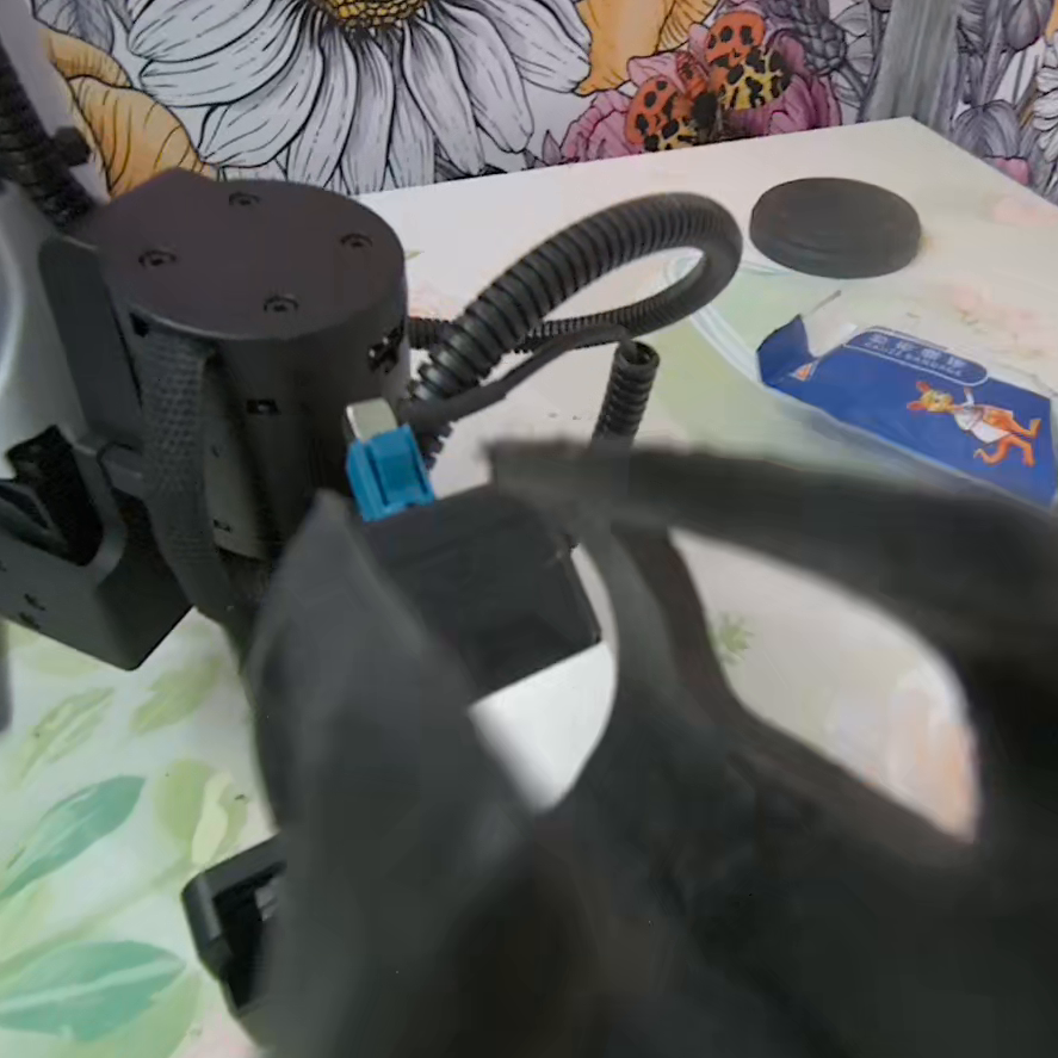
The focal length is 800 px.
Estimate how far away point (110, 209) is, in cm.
17.5
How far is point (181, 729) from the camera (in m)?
0.280
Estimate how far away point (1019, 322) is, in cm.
46.9
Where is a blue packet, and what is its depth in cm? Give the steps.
Pixel: (923, 397)
Opposite edges: (775, 332), (1054, 456)
Size in pixels = √((1054 − 775)² + (456 − 332)²) = 305 px
Physical size ≈ 13.3 cm
Distance = focal length × physical size ÷ size in pixels = 800 × 13.3 ÷ 305 = 34.9 cm
